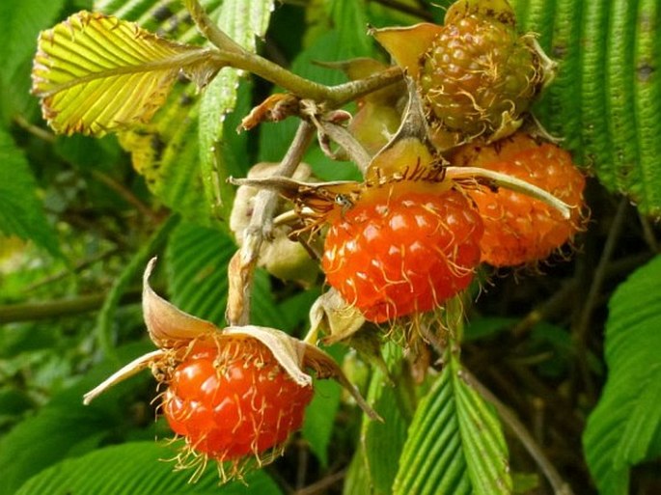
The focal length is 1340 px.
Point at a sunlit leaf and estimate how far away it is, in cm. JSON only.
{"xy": [109, 72], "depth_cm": 12.6}
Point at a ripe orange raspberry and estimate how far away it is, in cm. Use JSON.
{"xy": [402, 249], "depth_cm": 12.1}
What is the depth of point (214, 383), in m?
0.128
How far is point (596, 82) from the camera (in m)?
0.144
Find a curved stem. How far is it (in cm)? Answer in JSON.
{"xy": [261, 233], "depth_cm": 12.8}
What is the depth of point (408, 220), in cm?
12.2
